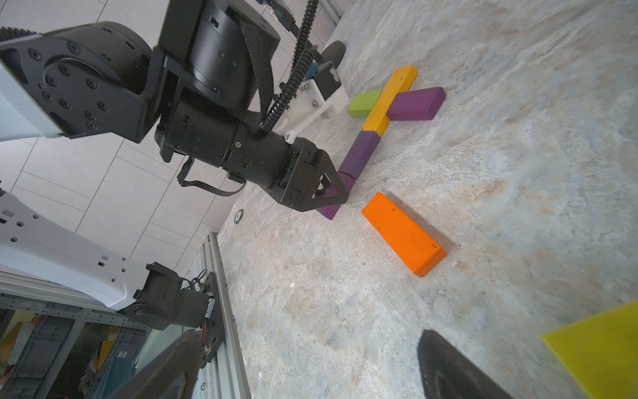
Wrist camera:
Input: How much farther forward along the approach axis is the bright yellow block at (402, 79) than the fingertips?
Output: 27.1 centimetres
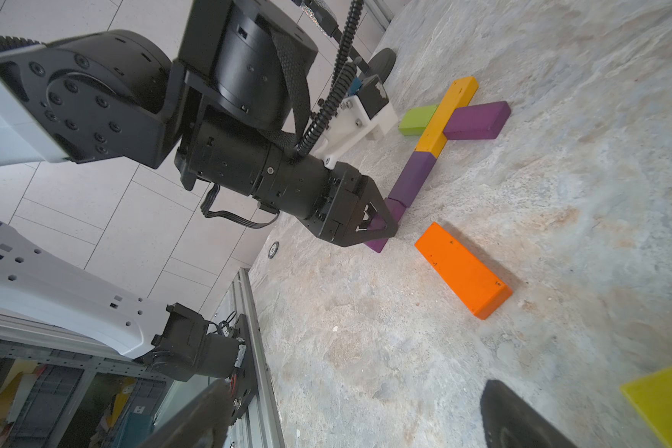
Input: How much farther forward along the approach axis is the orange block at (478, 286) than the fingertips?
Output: 9.3 centimetres
